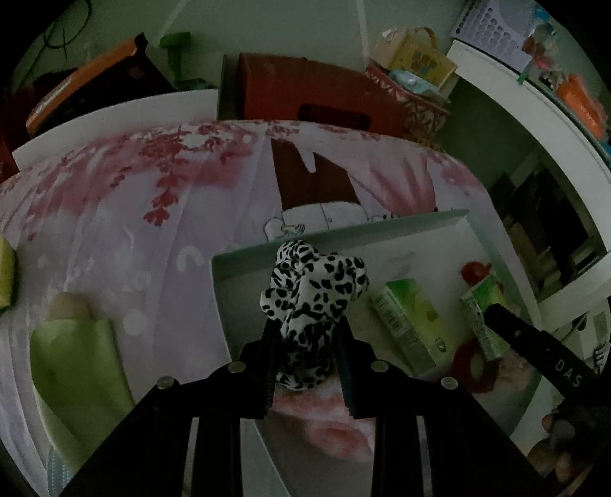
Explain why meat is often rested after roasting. Resting lets the juices settle back through the meat so that fewer run out when it is cut.
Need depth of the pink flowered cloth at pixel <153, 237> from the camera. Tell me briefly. Approximately 6.1 in.
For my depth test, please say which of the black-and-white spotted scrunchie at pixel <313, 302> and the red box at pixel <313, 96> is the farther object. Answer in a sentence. The red box, it's more distant.
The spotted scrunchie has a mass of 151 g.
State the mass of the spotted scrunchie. The spotted scrunchie has a mass of 151 g.
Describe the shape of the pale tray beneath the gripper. It is rectangular with low raised sides.
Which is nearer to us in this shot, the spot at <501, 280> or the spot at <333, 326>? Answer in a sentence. It looks like the spot at <333, 326> is nearer.
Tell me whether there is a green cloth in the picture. Yes, there is.
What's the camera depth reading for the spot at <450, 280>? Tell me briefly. Roughly 8.0 in.
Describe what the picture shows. A black gripper is at a spotted black-and-white scrunchie over a pale tray of small items, on a table covered with a pink-patterned cloth.
